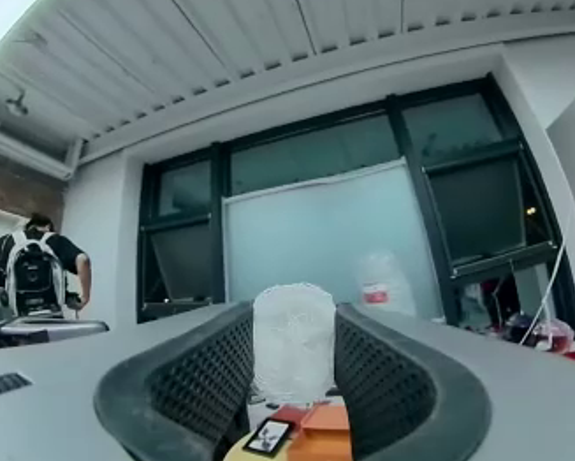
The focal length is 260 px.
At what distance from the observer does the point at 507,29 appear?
1.346 m

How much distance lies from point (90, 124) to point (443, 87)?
3.487 m

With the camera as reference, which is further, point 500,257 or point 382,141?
point 382,141

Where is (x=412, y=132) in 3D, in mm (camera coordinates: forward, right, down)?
(2018, 1076, -805)

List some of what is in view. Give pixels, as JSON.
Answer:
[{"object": "cylinder", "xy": [292, 342]}]

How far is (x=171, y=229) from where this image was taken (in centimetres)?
248.6

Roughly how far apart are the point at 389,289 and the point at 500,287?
145.7cm

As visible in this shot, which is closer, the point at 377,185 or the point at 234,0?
the point at 234,0

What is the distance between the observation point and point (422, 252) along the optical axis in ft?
5.993

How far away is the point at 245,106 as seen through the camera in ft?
6.735

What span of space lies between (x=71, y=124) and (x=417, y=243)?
3447 millimetres

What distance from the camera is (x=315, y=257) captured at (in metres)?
2.063

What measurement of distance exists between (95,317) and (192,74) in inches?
92.22

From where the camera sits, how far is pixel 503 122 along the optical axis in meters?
1.710

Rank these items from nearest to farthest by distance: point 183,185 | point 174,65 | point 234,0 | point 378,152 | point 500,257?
point 234,0 → point 500,257 → point 174,65 → point 378,152 → point 183,185

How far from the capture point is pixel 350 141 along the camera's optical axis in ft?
7.181

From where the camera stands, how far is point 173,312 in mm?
2292

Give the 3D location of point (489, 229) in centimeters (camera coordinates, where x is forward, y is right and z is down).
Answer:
(180.6, 159.3, 5.8)
